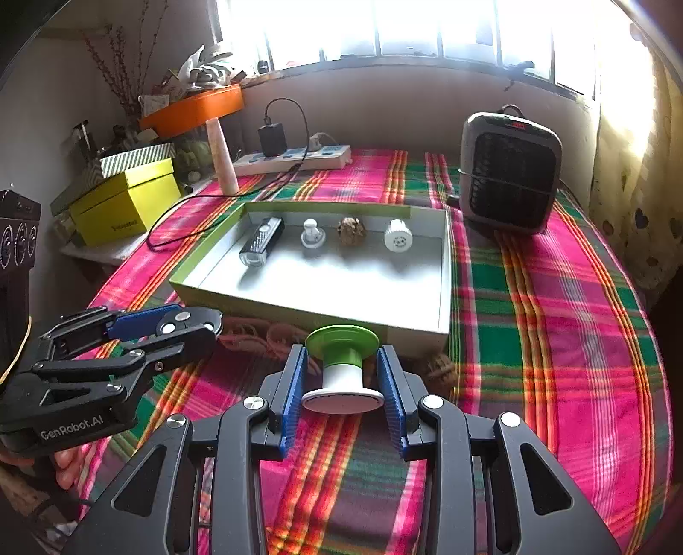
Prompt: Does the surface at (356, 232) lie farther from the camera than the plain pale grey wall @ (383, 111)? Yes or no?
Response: No

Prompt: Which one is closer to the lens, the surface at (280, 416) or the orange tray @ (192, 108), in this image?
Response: surface at (280, 416)

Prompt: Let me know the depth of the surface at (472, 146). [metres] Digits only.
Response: 0.219

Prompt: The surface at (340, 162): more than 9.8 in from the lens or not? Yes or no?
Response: Yes

